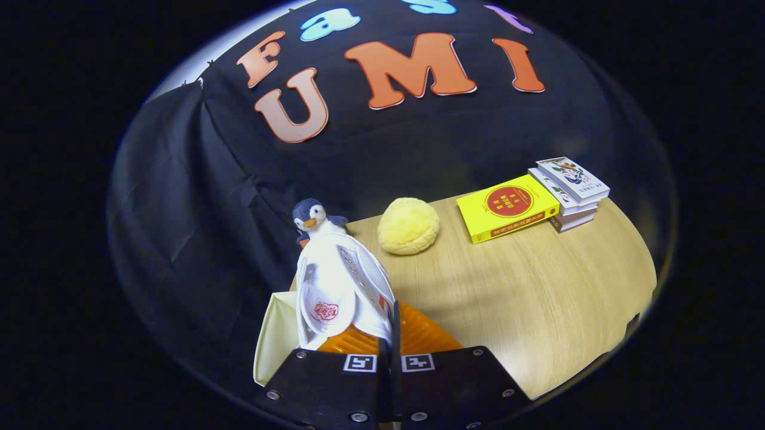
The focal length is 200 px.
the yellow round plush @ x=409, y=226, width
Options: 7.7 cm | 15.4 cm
15.4 cm
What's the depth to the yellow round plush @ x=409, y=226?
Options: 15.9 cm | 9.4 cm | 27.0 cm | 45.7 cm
45.7 cm
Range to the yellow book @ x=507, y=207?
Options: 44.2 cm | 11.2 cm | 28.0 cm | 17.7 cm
44.2 cm
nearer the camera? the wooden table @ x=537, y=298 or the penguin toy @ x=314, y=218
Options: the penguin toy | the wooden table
the wooden table
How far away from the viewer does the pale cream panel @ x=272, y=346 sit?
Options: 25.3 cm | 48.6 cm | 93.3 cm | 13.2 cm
25.3 cm
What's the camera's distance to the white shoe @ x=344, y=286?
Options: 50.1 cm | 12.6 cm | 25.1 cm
12.6 cm
